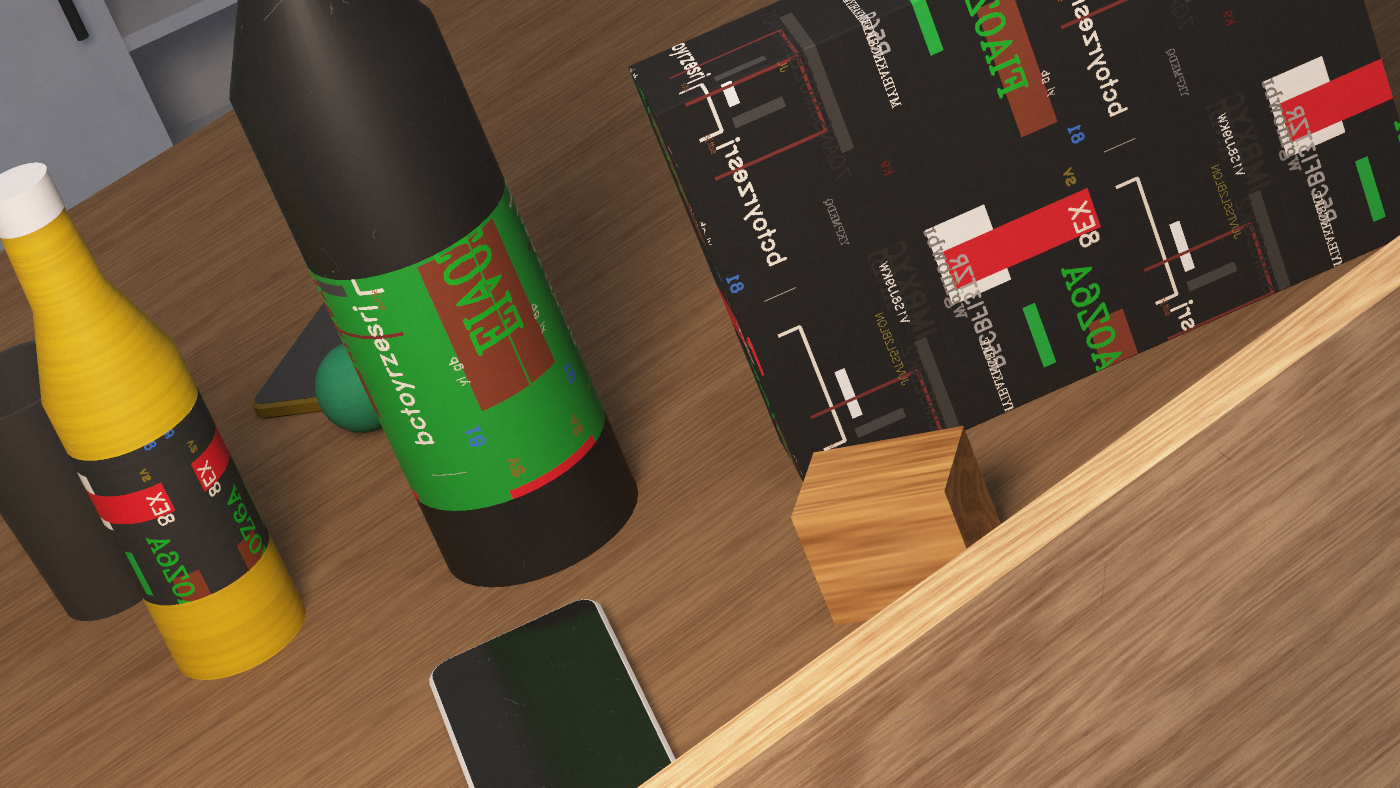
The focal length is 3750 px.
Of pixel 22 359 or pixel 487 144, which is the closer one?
pixel 487 144

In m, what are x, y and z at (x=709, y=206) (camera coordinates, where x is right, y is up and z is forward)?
(0.004, 0.074, 1.476)

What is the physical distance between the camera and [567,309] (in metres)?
1.766

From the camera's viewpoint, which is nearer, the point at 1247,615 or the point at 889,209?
the point at 1247,615

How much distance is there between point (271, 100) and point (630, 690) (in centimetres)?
26.9

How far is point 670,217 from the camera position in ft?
5.940

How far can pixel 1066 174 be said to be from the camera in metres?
1.505

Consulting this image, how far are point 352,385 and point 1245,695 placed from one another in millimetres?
727

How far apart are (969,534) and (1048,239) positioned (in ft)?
0.494

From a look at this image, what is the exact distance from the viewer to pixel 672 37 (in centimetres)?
199.3

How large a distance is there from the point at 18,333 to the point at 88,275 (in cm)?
46.3

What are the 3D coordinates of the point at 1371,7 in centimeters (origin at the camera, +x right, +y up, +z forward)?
(31.1, 17.9, 173.7)

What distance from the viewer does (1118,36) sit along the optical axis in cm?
148.5

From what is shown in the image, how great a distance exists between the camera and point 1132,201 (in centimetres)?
151.7

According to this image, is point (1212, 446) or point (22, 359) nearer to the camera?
point (1212, 446)

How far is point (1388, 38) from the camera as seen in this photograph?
5.595ft

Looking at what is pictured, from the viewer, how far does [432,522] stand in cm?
157.3
